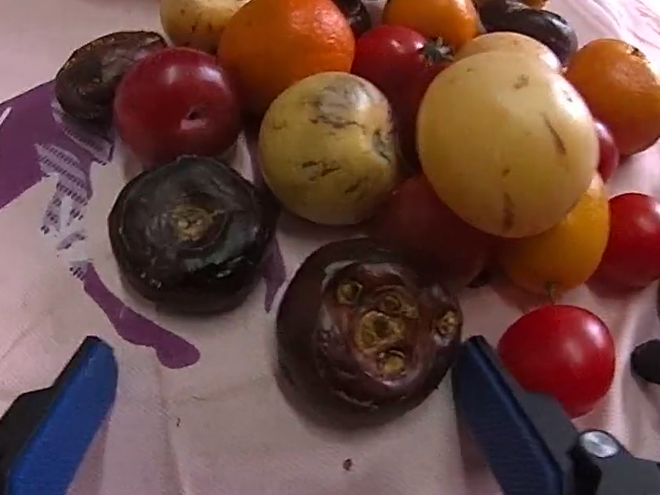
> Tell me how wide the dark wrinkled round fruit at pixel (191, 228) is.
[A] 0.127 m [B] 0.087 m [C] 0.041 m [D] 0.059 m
[C]
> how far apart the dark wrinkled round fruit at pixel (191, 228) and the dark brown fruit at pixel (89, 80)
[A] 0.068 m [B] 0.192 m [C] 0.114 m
[A]
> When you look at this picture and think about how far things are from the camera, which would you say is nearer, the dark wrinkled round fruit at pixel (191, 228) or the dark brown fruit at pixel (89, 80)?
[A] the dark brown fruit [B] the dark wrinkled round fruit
[B]
